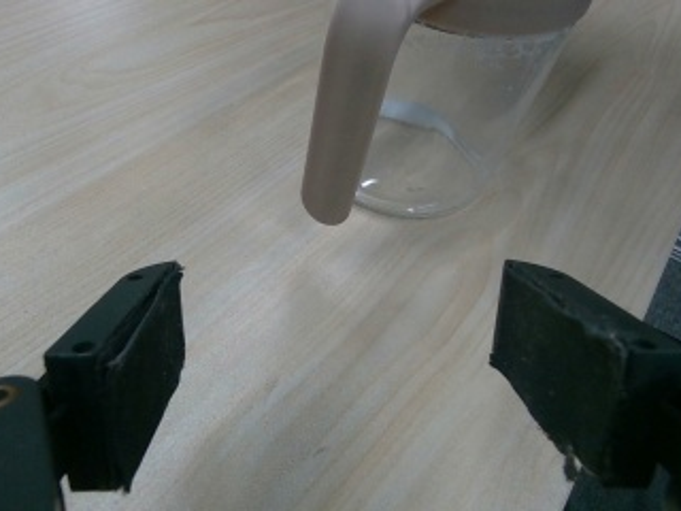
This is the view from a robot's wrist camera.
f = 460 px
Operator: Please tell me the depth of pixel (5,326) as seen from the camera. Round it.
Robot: The z-distance from the camera to pixel (5,326) is 13 cm.
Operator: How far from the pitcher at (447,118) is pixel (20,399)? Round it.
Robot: The direct distance between pixel (20,399) and the pitcher at (447,118) works out to 14 cm.
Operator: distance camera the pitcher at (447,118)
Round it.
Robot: From where the picture was taken, the pitcher at (447,118) is about 15 cm away.
